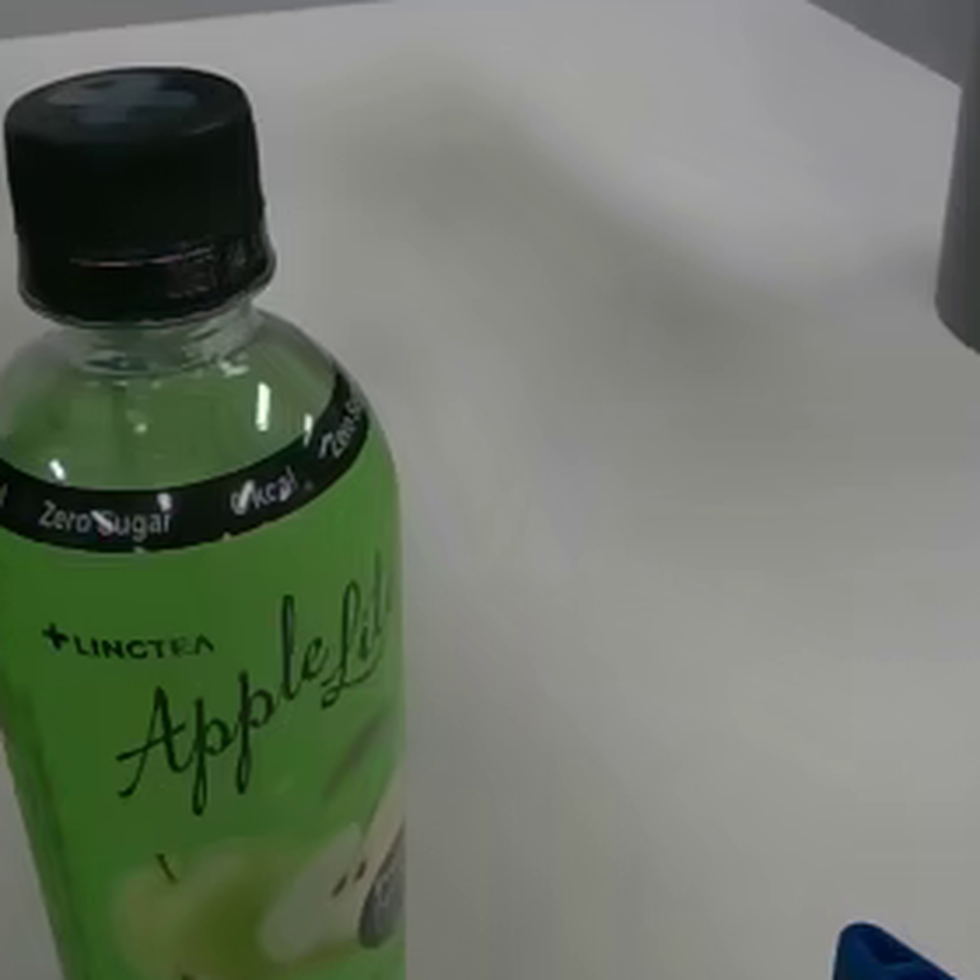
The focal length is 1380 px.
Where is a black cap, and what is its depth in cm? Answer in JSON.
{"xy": [138, 194], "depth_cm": 15.6}
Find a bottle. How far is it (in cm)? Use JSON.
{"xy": [176, 565], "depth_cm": 16.9}
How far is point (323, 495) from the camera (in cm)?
17.6
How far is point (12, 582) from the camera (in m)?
0.18
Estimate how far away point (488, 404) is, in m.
0.51
